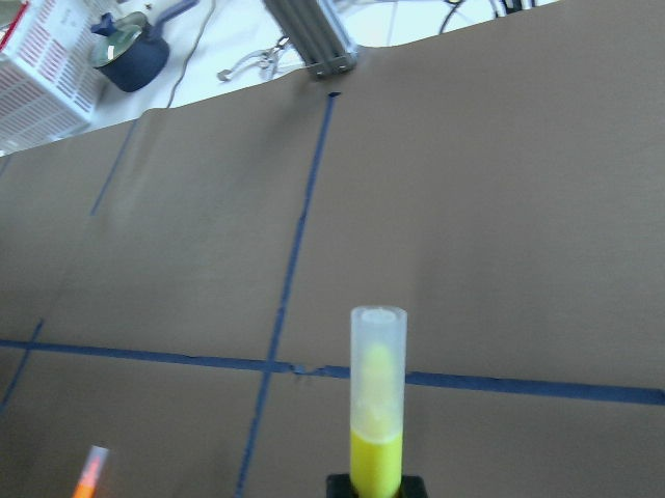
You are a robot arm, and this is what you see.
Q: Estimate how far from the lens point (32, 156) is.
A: 96.2 centimeters
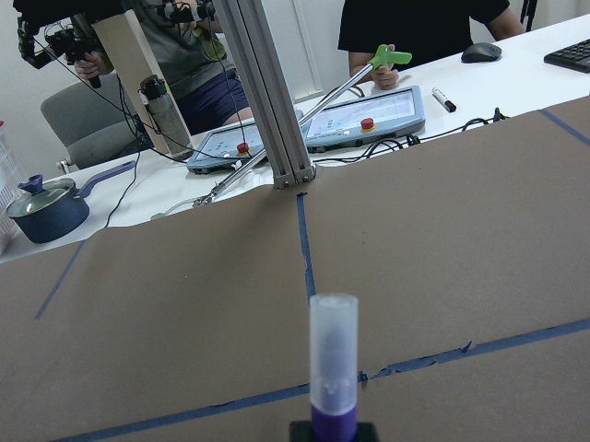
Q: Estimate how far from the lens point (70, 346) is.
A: 53.8 centimeters
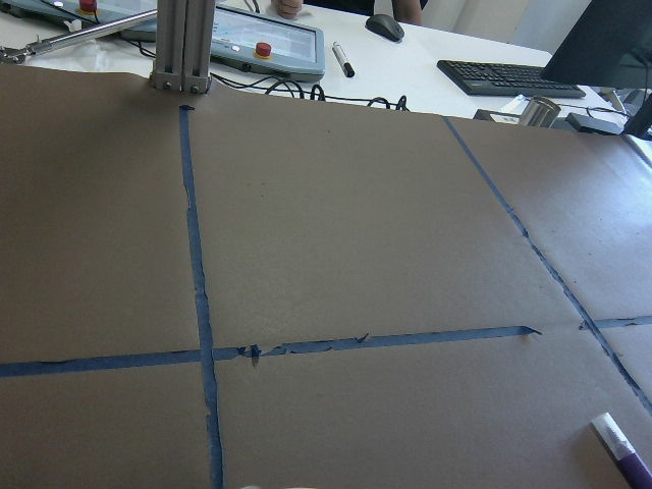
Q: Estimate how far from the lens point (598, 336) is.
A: 49.1 centimeters
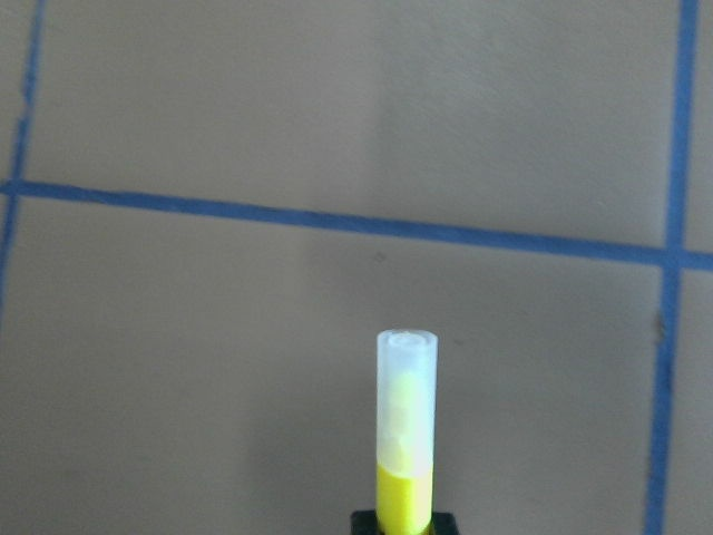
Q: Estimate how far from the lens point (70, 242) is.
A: 32.6 centimeters
